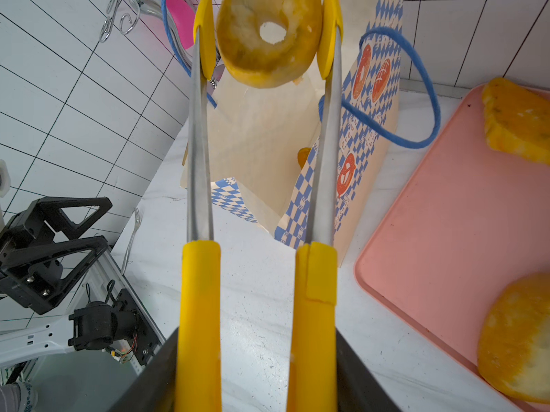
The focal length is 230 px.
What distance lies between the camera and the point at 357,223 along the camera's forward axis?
43.5cm

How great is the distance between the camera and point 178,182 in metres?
0.673

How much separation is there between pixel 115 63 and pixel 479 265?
87.4 cm

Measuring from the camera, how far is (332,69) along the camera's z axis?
0.353 ft

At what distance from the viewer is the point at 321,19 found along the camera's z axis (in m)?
0.119

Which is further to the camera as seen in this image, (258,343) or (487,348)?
(258,343)

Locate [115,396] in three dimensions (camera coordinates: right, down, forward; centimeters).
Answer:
(-39.5, 44.0, 53.7)

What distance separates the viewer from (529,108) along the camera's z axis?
34.4cm

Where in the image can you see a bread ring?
(267, 43)

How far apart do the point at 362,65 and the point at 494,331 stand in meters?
0.333

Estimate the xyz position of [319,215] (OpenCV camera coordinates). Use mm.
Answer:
(14, 3, 79)

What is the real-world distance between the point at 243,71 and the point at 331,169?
0.074 m

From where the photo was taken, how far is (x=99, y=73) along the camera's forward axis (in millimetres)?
567

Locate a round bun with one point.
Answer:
(538, 339)

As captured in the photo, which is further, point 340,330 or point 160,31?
point 160,31

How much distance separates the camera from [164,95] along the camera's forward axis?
0.722 metres

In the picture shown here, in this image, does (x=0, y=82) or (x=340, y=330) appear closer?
(x=340, y=330)

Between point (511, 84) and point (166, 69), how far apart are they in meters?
0.796

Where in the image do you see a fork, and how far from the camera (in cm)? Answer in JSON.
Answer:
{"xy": [136, 227], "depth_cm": 69.3}

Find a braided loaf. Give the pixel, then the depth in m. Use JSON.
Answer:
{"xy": [528, 124], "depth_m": 0.335}

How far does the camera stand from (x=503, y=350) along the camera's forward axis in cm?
29.1
